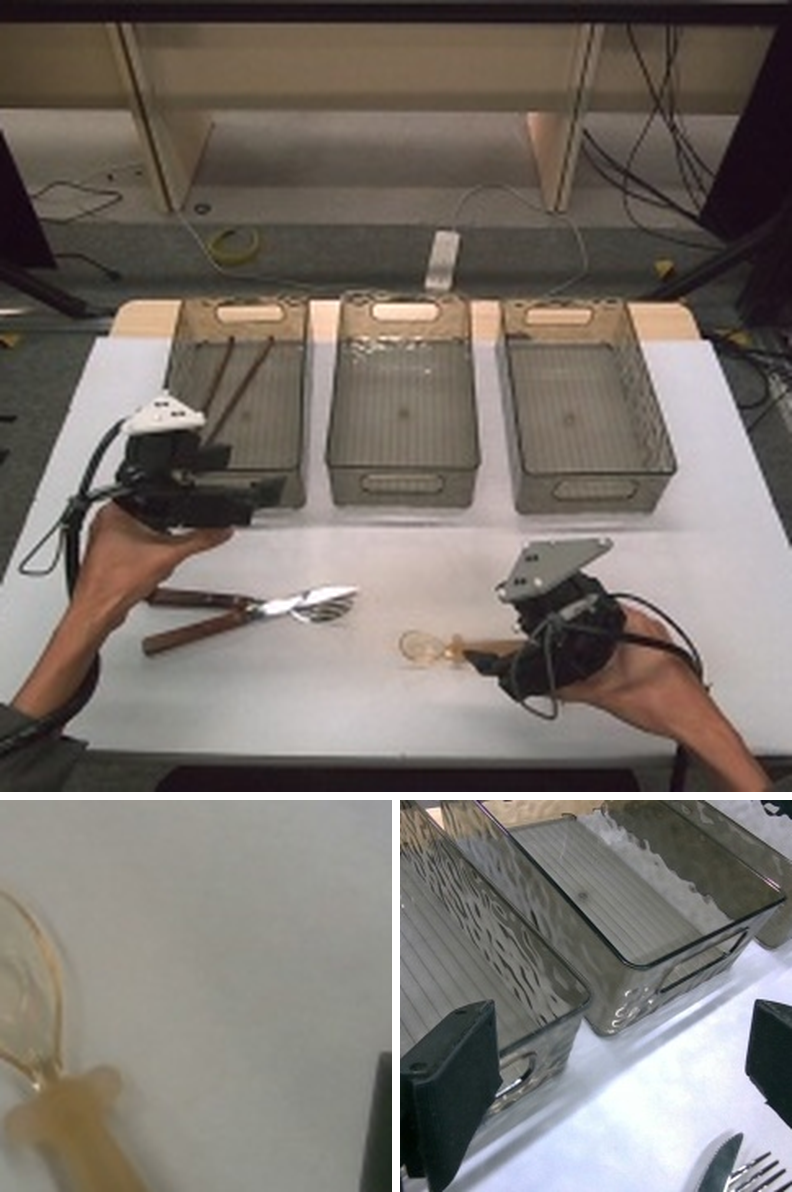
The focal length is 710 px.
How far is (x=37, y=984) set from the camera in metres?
0.171

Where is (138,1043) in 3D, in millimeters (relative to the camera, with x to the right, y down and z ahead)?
(-14, 11, 169)

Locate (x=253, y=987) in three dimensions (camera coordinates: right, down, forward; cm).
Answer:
(1.3, -0.2, 18.0)

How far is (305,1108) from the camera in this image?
0.168m

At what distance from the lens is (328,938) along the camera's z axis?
7.49 inches

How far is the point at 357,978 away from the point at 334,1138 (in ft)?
0.140

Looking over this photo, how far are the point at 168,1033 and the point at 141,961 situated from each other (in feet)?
0.067

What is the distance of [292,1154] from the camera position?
0.533 ft

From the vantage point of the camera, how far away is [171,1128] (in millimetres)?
161

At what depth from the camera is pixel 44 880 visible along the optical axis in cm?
18.6

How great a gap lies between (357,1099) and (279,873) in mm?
64

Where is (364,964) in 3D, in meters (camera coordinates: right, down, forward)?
(0.041, -0.007, 0.188)

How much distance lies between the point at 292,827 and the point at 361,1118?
8.3 centimetres

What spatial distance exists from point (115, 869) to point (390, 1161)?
0.389ft

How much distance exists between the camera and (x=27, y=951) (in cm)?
17.5

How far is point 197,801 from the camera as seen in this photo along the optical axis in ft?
0.672

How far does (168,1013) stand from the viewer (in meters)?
0.174
